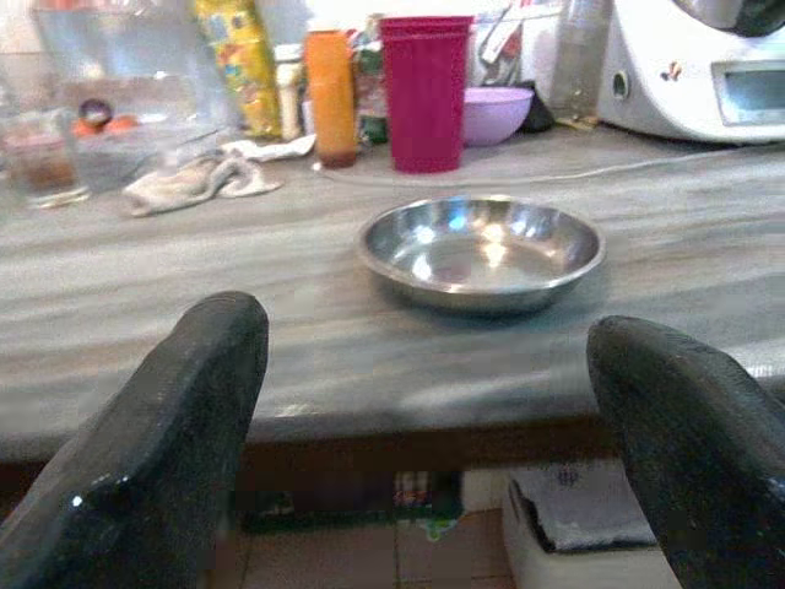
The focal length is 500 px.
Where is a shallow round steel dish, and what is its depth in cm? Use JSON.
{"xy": [480, 250], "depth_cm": 35.0}
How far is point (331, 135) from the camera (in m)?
0.59
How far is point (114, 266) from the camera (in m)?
0.39
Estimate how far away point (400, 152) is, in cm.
56.5
